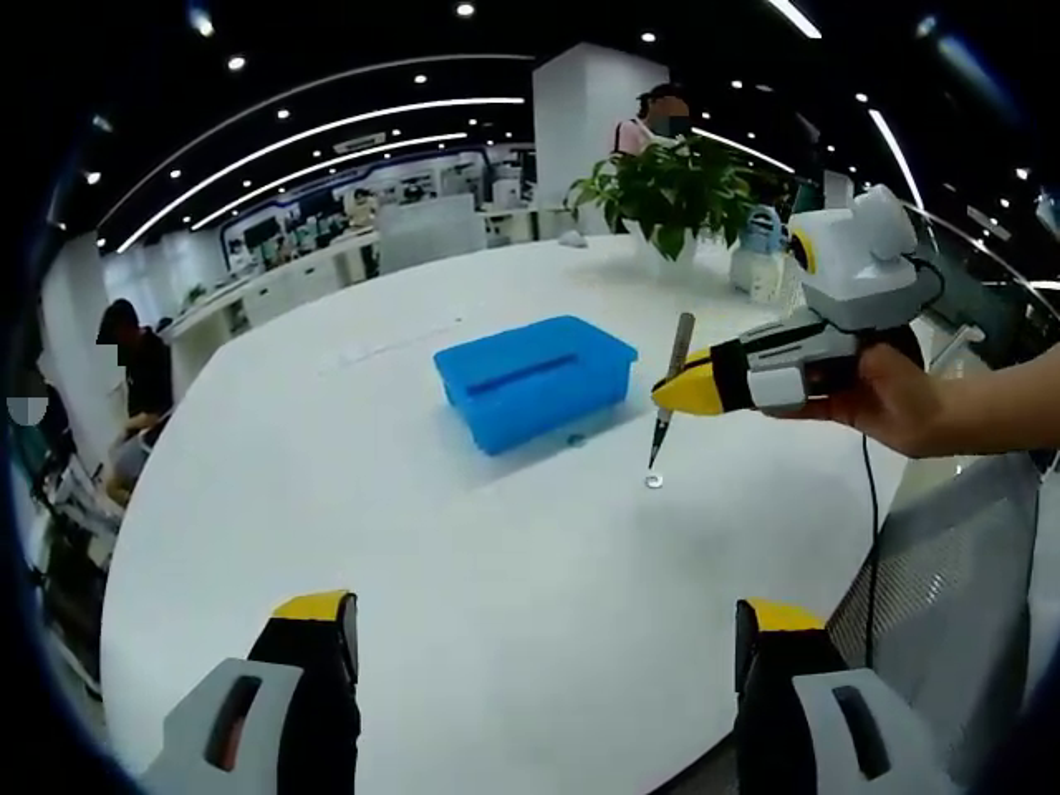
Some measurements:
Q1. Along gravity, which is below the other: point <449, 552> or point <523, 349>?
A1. Point <449, 552>.

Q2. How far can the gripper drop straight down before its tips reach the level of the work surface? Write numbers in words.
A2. Three inches.

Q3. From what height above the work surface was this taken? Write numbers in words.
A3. Eight inches.

